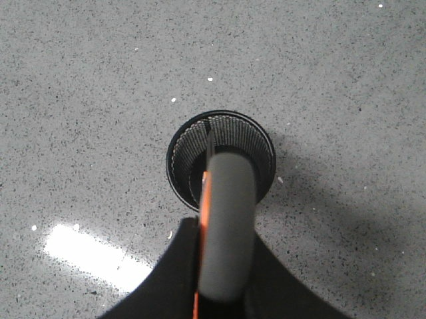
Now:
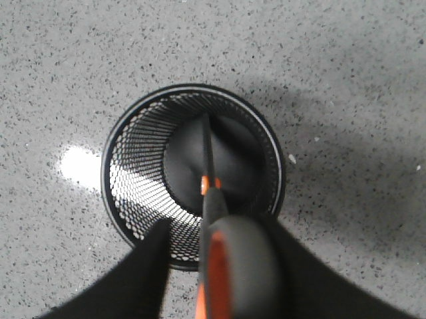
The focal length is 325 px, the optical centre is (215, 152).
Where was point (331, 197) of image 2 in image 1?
[307, 206]
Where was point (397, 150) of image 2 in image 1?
[350, 176]
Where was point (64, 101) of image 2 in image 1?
[123, 137]
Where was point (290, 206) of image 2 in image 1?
[279, 212]
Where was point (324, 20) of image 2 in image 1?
[298, 94]
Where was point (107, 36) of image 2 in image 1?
[157, 97]
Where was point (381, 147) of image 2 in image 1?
[339, 174]
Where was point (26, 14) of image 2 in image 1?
[103, 81]
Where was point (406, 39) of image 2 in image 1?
[350, 107]
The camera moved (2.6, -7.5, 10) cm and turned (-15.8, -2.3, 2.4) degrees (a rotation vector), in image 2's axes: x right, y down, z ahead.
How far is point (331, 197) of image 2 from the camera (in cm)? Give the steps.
Same point in image 1: (307, 206)
Lens distortion: small
Without the rotation = (307, 206) rotated by (15.8, 2.3, -2.4) degrees = (321, 112)
Parallax in y = 112 - 197 = -85 px
Pixels from centre = 112 - 152 = -40 px
Depth = (focal length · move down - pixels from centre · move ahead) / parallax = (325 · (-7.5) - (-40) · 10) / (-85) = (-2437.5 - (-400)) / (-85) = -2037.5 / (-85) = 24.0 cm
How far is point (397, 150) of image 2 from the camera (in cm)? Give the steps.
Same point in image 1: (350, 176)
Lens distortion: small
Without the rotation = (350, 176) rotated by (15.8, 2.3, -2.4) degrees = (368, 79)
Parallax in y = 79 - 150 = -71 px
Pixels from centre = 79 - 152 = -73 px
Depth = (focal length · move down - pixels from centre · move ahead) / parallax = (325 · (-7.5) - (-73) · 10) / (-71) = (-2437.5 - (-730)) / (-71) = -1707.5 / (-71) = 24.0 cm
